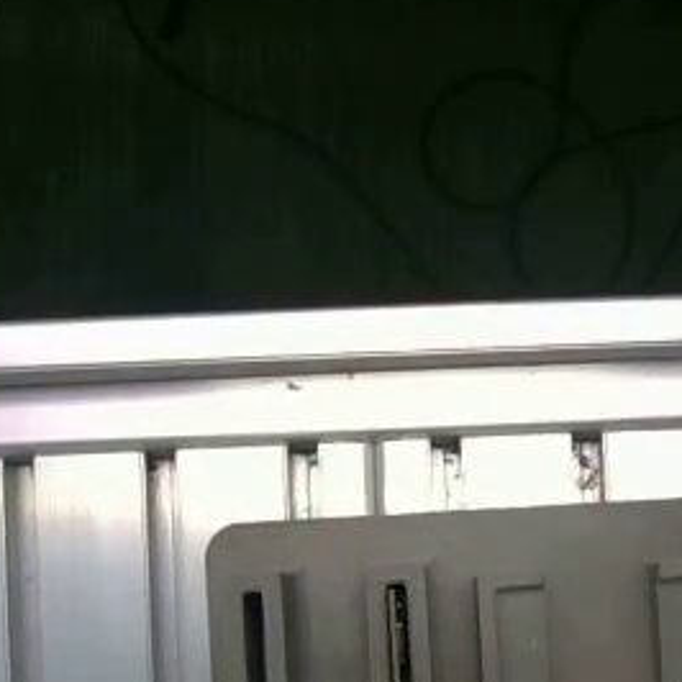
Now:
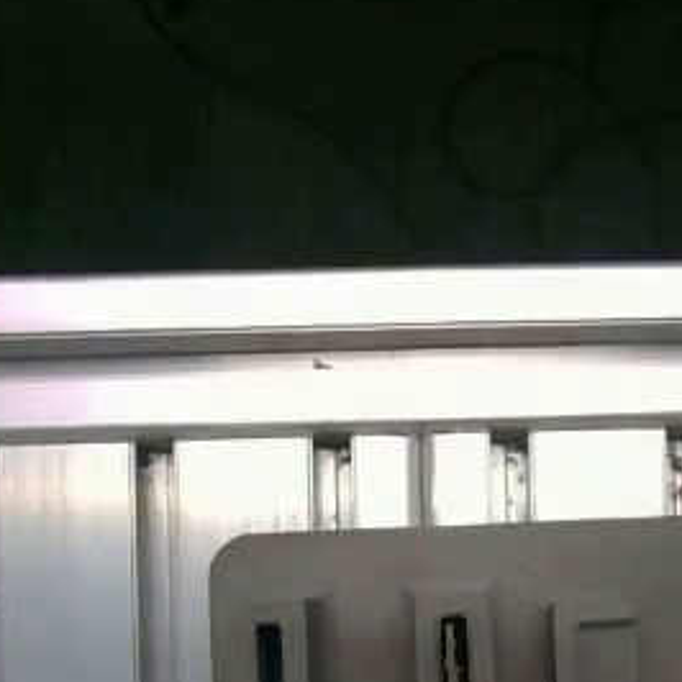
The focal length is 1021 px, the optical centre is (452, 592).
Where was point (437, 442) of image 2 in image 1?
[387, 447]
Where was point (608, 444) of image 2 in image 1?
[526, 446]
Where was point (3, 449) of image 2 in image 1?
[39, 459]
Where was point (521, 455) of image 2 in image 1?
[456, 456]
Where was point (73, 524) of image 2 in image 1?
[96, 518]
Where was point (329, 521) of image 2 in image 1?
[301, 512]
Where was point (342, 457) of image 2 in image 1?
[311, 460]
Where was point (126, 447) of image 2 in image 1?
[137, 455]
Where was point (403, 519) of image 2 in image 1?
[361, 509]
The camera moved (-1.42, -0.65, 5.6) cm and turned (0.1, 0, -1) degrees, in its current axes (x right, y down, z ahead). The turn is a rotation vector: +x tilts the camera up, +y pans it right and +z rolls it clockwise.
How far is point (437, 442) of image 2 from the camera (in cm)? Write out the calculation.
Match in image 1: (387, 447)
Lens distortion: small
Corrected for the turn = (387, 447) rotated by (-0.1, 0, 1) degrees = (390, 448)
Parallax in x = 390 − 437 = -47 px
Pixels from centre = 390 − 452 = -62 px
Depth = (focal length × move right − pixels from centre × move ahead) / parallax = (1021 × (-1.42) − (-62) × 5.6) / (-47) = (-1449.82 − (-347.2)) / (-47) = -1102.62 / (-47) = 23.5 cm
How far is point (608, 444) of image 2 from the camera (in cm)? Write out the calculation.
Match in image 1: (526, 446)
Lens distortion: small
Corrected for the turn = (526, 446) rotated by (-0.1, 0, 1) degrees = (529, 449)
Parallax in x = 529 − 608 = -79 px
Pixels from centre = 529 − 452 = 77 px
Depth = (focal length × move right − pixels from centre × move ahead) / parallax = (1021 × (-1.42) − 77 × 5.6) / (-79) = (-1449.82 − 431.2) / (-79) = -1881.02 / (-79) = 23.8 cm
